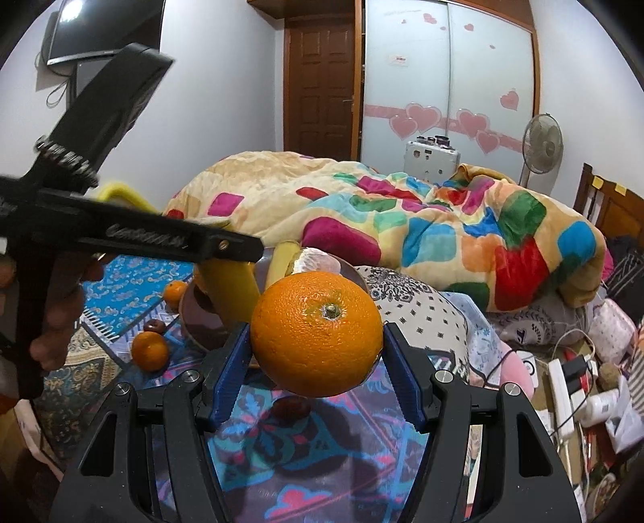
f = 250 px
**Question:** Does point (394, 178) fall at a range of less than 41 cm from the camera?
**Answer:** No.

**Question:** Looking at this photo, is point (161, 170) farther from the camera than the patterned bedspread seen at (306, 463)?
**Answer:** Yes.

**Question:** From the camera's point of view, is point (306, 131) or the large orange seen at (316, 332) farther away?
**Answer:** Point (306, 131).

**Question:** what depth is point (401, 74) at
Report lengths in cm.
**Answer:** 140.1 cm.

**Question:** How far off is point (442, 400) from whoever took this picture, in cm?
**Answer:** 6.2 cm.

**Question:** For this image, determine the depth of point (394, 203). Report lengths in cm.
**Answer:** 62.3 cm.

